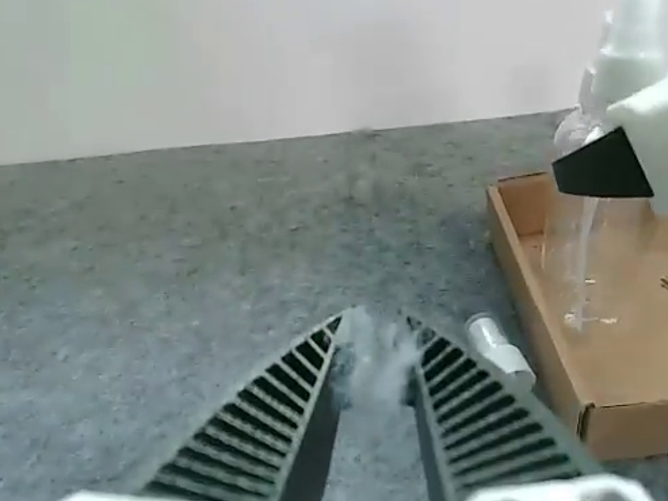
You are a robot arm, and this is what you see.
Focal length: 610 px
Operator: Who is nearer to the camera, the surface at (30,213) or the surface at (633,165)?
Robot: The surface at (633,165).
Operator: Which one is closer up, the surface at (445,142) or the surface at (231,477)?
Robot: The surface at (231,477).
Operator: Tell me the distance from the viewpoint to the surface at (69,58). No need to be exact. Say it as you would aloud.
Robot: Four hundred fifty-five millimetres.
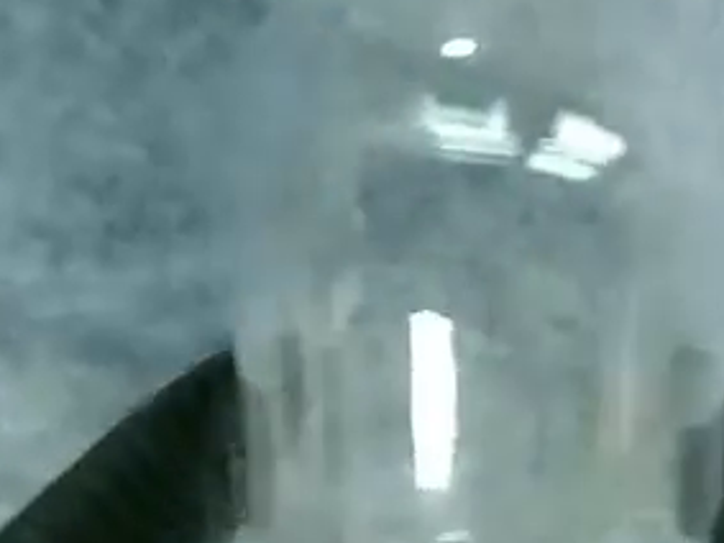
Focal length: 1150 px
Operator: Which one is closer up, the surface at (6,395) or the surface at (671,21)?
Robot: The surface at (671,21).
Operator: Tell me the distance from the viewpoint to the surface at (62,452). No need to be exact. Say it as you would aloud.
Robot: One hundred twenty-six millimetres.
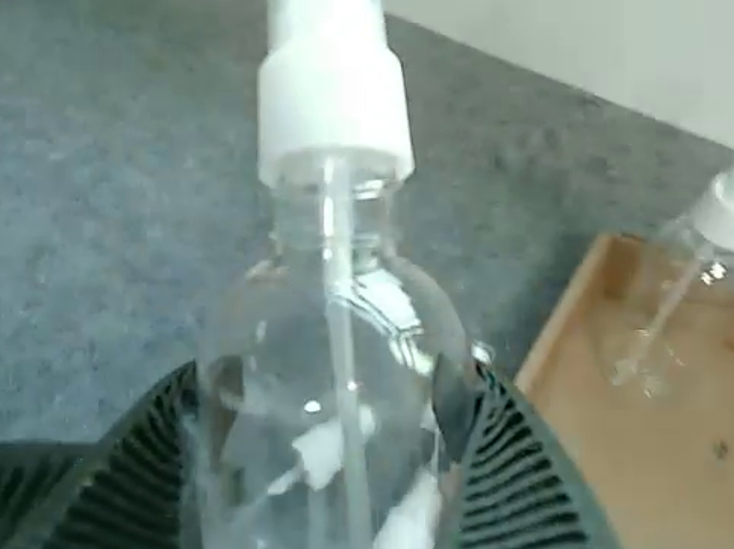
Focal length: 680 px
Operator: Which one is closer up, the surface at (659,23) or the surface at (639,489)?
Robot: The surface at (639,489).
Operator: Tell me the distance from the viewpoint to the surface at (5,292). No need to be exact. Say it as you would aloud.
Robot: Three hundred sixty-eight millimetres.
